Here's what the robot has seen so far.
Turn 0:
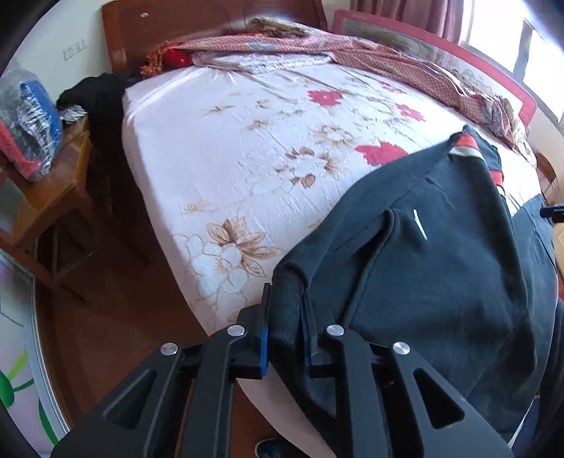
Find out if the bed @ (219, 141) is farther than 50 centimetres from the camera No
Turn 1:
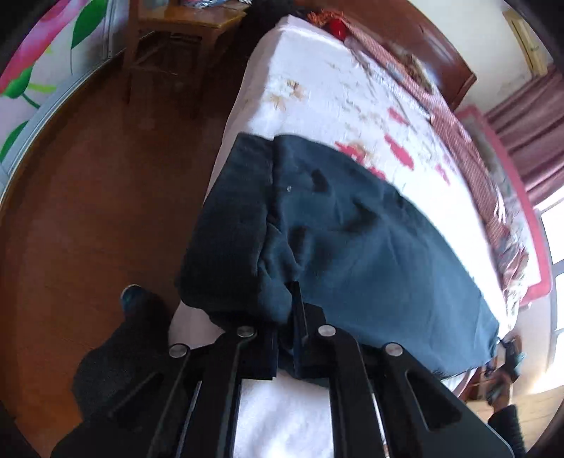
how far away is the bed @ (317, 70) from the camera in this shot 36.0 centimetres
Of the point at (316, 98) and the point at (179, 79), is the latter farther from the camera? Yes
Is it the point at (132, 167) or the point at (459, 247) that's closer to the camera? The point at (459, 247)
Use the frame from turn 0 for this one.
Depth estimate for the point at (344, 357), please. 6.2 centimetres
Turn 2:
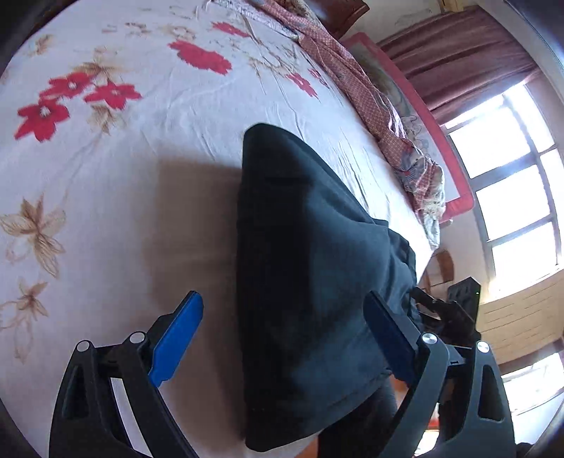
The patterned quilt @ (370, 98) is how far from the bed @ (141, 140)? 89.1 centimetres
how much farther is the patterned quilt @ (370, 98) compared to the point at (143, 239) 58.4 centimetres
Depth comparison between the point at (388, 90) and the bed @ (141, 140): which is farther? The point at (388, 90)
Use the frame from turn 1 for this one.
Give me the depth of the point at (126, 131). 62.6 centimetres
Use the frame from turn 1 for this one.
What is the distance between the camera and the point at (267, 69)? 26.8 centimetres
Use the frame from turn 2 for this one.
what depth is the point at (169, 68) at 16.7 centimetres
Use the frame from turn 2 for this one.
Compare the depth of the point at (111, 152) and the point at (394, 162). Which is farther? The point at (394, 162)
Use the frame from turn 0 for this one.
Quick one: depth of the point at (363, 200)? 17.7 centimetres
